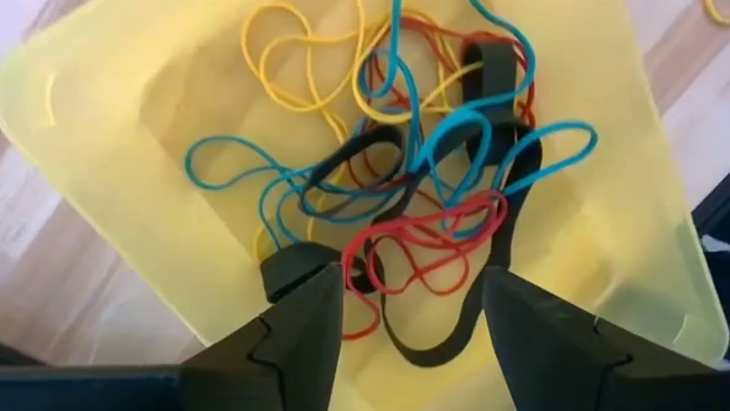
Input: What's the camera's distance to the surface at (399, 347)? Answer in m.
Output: about 0.228 meters
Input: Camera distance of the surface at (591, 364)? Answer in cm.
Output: about 5.9 centimeters
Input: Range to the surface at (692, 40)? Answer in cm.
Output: about 20.8 centimeters
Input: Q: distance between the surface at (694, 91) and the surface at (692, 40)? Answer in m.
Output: about 0.027 meters
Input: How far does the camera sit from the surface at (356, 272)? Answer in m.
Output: about 0.198 meters
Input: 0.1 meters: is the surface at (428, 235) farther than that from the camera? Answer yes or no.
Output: yes
